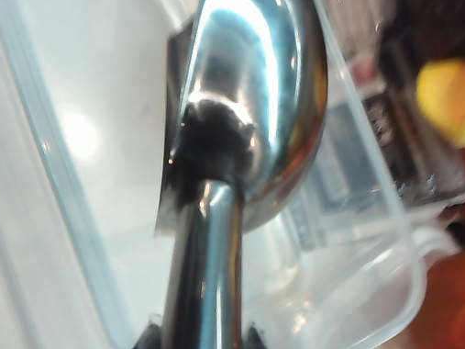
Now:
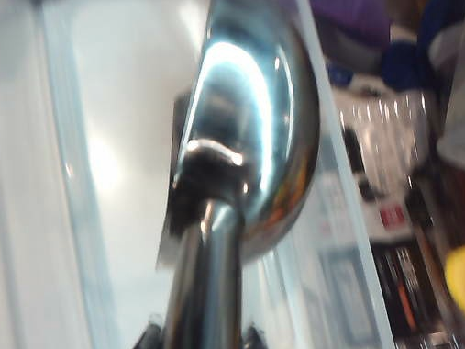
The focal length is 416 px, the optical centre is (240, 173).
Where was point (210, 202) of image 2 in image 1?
moved
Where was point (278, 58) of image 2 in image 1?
moved
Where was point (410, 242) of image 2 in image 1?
[383, 97]
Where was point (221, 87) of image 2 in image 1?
moved
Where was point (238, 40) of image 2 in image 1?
moved
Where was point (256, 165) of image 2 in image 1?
moved
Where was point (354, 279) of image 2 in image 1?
[330, 143]
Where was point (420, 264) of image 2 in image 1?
[394, 118]
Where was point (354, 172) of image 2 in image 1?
hidden
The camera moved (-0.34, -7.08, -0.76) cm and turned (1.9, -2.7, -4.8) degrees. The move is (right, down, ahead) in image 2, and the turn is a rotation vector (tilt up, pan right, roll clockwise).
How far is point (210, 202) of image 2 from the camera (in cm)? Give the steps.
Match in image 1: it moved, so can't triangulate
Estimated depth ≈ 11.4 cm
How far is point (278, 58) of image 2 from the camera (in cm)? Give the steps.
Match in image 1: it moved, so can't triangulate
Estimated depth ≈ 11.7 cm
